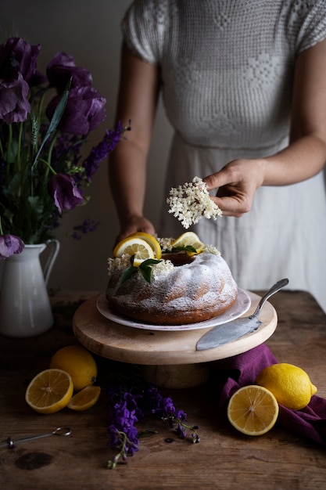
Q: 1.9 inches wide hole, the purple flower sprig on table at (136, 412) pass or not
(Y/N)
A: N
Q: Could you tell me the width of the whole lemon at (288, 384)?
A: The whole lemon at (288, 384): about 2.2 inches.
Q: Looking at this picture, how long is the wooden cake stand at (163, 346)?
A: 10.8 inches or so.
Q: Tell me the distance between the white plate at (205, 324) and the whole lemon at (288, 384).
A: Best guess: 5.9 inches.
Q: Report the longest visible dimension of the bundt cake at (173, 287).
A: It's about 7.8 inches long.
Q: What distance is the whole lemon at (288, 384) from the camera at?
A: 41.5 inches.
